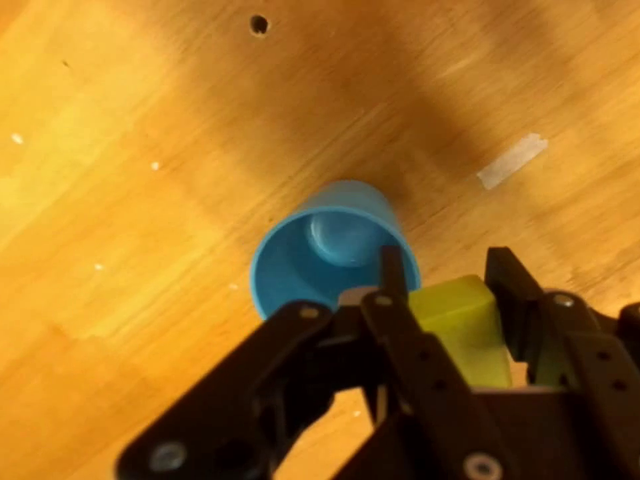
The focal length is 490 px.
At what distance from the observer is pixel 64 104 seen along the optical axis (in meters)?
0.29

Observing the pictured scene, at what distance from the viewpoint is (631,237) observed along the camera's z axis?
10.62 inches

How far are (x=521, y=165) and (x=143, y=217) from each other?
226 millimetres

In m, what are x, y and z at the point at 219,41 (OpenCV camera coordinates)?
(-0.053, -0.106, 0.266)

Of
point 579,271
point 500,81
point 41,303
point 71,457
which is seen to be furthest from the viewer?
point 71,457

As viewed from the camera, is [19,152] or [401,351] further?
[19,152]

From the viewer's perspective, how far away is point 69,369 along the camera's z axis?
0.36 m

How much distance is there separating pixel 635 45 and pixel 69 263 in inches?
13.89

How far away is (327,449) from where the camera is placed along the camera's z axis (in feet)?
1.19

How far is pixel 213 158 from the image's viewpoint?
290 millimetres

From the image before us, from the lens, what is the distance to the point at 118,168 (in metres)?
0.30

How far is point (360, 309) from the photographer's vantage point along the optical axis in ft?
0.42

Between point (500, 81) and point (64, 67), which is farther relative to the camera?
point (64, 67)

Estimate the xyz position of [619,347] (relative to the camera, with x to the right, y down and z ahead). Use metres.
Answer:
(0.061, 0.022, 0.095)

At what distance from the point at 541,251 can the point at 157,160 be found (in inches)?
9.14

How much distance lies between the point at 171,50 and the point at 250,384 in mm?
229

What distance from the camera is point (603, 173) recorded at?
0.851 ft

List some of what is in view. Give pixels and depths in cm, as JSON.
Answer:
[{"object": "cube", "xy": [468, 330], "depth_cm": 14.0}]
